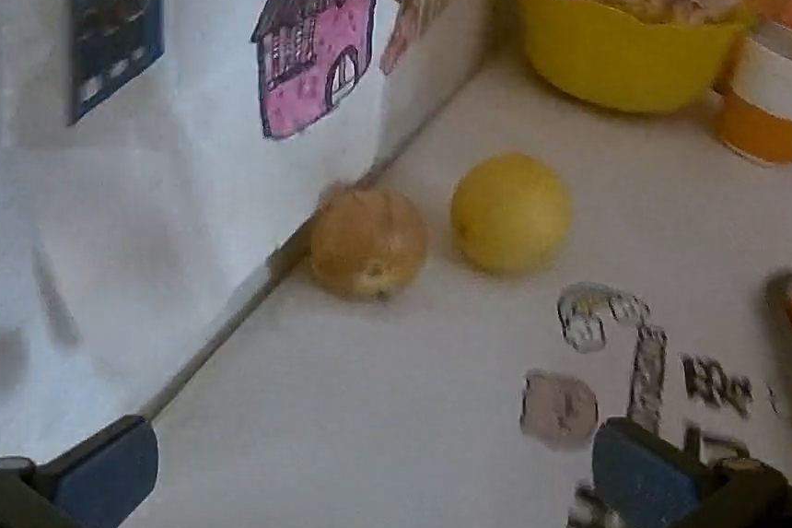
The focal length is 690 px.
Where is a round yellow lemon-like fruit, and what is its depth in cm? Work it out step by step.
Location: (509, 205)
Endpoints: (492, 157), (530, 271)
Span in pixels = sqrt((530 - 492)**2 + (271 - 157)**2) = 120 px
Actual span ~ 5.6 cm
Distance from the camera = focal length * actual span / span in pixels = 690 * 5.6 / 120 = 32.2 cm
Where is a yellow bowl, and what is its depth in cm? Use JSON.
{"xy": [601, 56], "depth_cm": 46.1}
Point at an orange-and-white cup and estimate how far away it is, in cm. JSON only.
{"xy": [781, 81], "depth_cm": 44.5}
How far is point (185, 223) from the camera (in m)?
0.202
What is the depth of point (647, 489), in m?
0.113
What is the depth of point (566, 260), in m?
0.348
